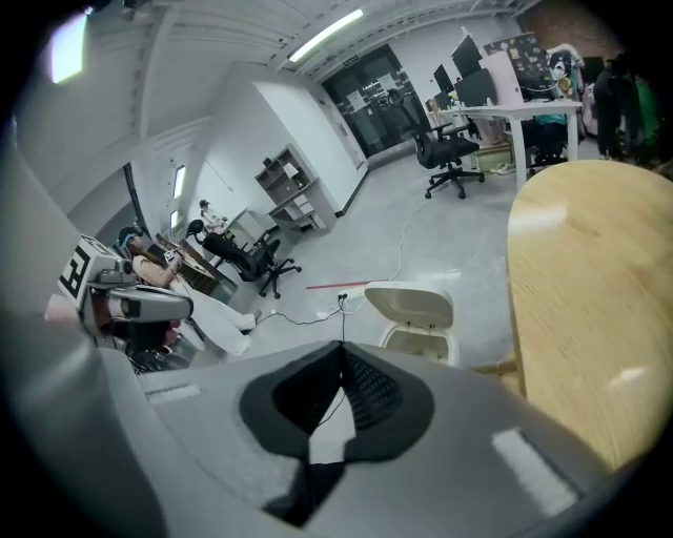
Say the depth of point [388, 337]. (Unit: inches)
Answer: 17.5 in
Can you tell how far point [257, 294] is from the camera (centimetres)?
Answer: 214.0 cm
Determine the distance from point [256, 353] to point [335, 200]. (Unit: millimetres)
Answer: 2254 mm
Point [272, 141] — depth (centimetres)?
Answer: 183.3 cm
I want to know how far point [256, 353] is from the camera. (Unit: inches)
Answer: 50.9 in
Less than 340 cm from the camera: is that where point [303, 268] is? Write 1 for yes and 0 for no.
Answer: 1
